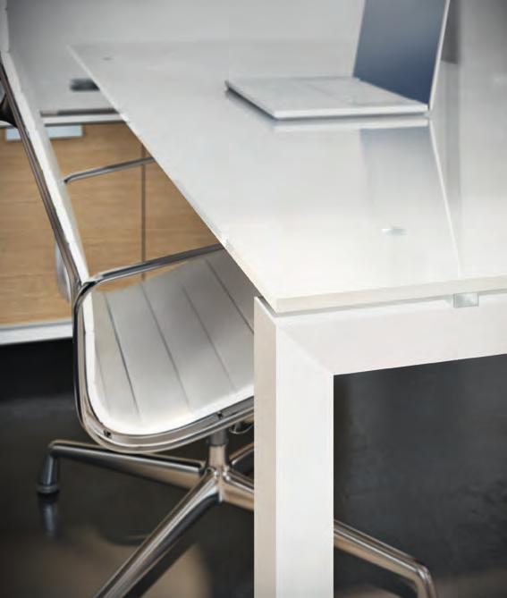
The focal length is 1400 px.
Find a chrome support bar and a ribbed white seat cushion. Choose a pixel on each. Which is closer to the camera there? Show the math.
Chrome support bar: pixel (119, 464), depth ≈ 297.9 cm
Ribbed white seat cushion: pixel (171, 348), depth ≈ 259.9 cm
Comparison: 259.9 < 297.9
Answer: ribbed white seat cushion
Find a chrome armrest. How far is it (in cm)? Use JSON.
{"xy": [137, 270], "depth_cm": 232.8}
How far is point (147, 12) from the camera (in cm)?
401.3
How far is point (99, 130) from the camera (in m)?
3.634
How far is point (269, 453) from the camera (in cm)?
195.3
